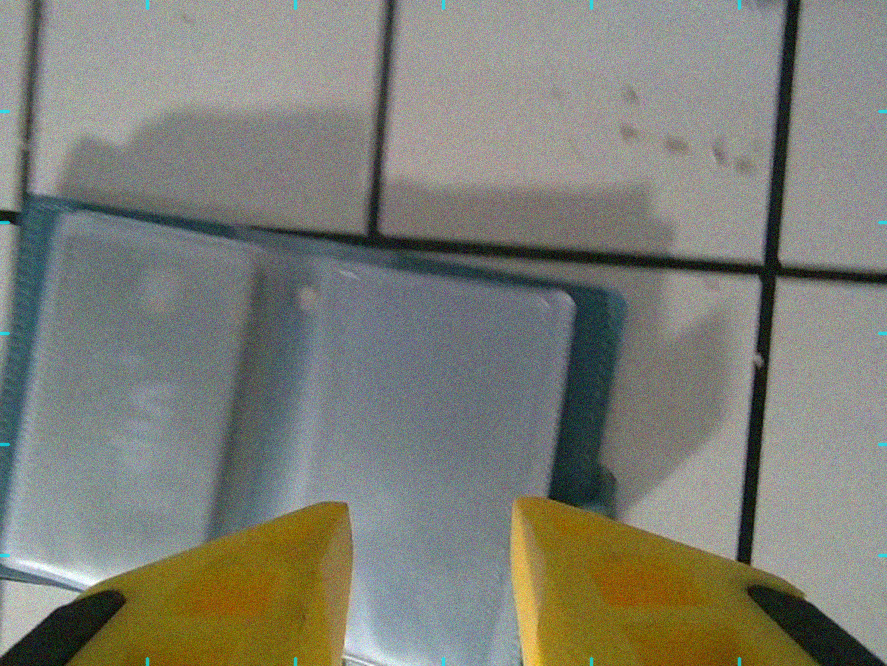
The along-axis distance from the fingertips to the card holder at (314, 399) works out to 6.0 centimetres.
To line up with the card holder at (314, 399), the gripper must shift left.
